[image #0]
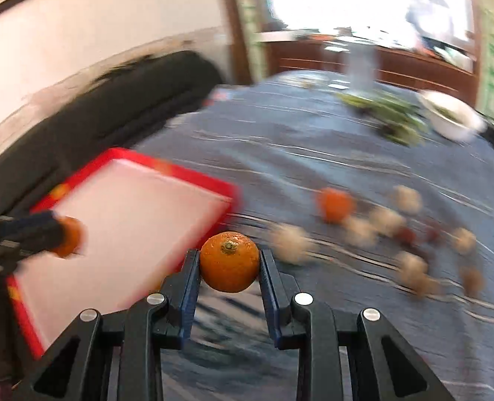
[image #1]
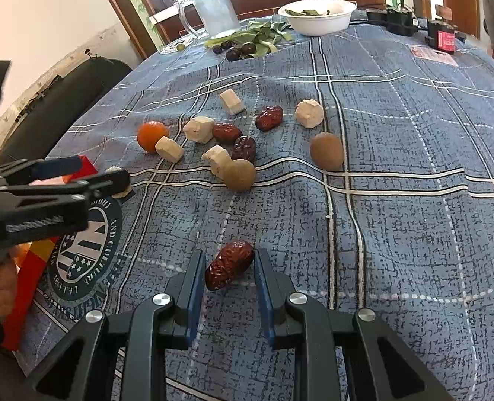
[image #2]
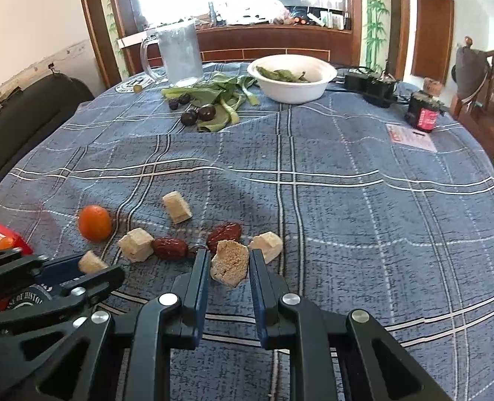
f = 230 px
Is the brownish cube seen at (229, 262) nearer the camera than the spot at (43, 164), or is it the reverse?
The brownish cube seen at (229, 262).
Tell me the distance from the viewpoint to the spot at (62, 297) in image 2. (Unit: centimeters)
Approximately 8.5 centimetres.
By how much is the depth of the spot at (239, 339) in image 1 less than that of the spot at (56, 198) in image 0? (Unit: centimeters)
16.5 centimetres.
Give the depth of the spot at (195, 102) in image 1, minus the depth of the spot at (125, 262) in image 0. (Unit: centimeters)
5.8 centimetres.
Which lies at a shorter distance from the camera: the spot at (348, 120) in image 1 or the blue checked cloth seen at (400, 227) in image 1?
The blue checked cloth seen at (400, 227) in image 1.
